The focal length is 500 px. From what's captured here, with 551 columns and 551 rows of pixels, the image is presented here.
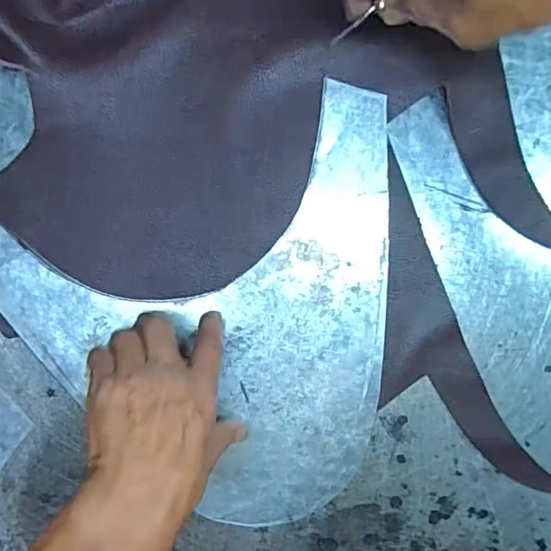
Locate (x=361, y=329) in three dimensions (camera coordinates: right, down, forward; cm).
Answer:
(6.2, 4.2, 37.7)

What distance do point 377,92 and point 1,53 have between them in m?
0.258

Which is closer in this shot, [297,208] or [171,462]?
[171,462]

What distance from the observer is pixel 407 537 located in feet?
1.278

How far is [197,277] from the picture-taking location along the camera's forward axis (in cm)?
36.9

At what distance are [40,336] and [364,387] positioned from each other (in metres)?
0.250

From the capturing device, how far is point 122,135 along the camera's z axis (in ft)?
1.175

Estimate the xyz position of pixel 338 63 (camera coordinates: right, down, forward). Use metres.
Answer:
(0.041, -0.143, 0.365)

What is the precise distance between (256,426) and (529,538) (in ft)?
0.768

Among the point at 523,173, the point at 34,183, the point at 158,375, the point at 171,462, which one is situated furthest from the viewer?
the point at 523,173

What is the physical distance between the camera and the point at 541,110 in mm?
388

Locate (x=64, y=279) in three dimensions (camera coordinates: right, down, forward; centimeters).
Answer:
(-15.8, 0.4, 35.8)

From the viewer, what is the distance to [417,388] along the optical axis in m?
0.385

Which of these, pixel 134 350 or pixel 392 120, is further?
pixel 392 120

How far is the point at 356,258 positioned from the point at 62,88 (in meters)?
0.239

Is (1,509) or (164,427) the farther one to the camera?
(1,509)

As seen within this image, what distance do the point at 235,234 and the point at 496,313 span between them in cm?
20.3

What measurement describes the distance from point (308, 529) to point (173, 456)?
0.184 metres

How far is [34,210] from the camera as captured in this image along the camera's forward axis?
0.353 meters

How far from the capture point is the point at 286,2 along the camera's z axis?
0.366 metres

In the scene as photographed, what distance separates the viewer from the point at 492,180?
0.386m

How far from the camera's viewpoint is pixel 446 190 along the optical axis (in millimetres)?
382

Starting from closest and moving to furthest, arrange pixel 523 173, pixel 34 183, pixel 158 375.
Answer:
pixel 158 375 < pixel 34 183 < pixel 523 173
